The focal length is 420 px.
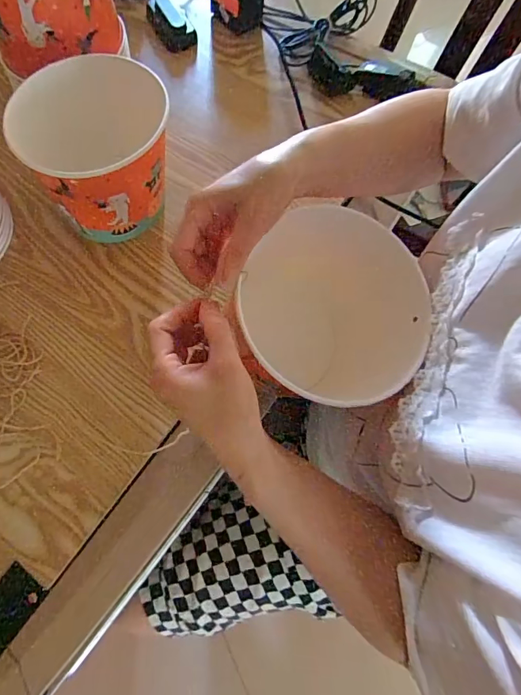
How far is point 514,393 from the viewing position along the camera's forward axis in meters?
0.277

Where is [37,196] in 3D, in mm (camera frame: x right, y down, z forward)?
(-283, -192, 477)

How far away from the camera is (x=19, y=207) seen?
18.26 inches

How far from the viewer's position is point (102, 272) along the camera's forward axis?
0.466 metres

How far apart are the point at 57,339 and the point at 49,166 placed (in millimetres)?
179

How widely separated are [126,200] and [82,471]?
0.908 ft

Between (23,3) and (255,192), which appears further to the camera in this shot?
(23,3)

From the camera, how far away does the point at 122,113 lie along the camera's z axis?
0.397 m

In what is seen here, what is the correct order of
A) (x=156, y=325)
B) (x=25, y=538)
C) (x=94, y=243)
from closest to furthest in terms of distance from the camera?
1. (x=156, y=325)
2. (x=25, y=538)
3. (x=94, y=243)

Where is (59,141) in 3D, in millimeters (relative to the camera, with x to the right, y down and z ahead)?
(-194, -198, 363)

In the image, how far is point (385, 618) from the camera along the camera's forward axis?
33.9 centimetres

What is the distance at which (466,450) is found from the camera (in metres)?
0.279

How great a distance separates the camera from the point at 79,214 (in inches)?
16.30

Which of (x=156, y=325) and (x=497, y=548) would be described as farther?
(x=156, y=325)

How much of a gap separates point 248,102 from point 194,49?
0.134 m

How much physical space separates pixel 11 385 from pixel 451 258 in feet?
1.394

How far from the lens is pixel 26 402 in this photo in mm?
402

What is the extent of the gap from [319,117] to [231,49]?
18.0 cm

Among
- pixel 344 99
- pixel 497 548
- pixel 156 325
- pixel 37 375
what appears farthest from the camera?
pixel 344 99

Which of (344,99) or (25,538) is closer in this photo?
(25,538)

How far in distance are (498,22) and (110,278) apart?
1045mm

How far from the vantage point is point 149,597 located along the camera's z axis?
1.682ft

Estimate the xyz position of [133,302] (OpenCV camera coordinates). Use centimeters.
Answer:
(-14.9, -5.3, 45.8)
